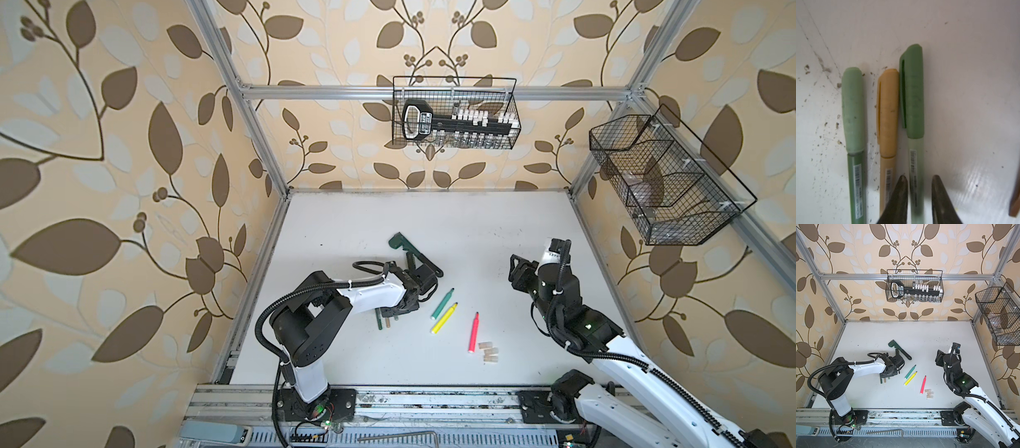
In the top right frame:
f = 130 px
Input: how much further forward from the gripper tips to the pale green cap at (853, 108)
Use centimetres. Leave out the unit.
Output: 2.0
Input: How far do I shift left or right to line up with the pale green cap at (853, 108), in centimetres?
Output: left: 4.7
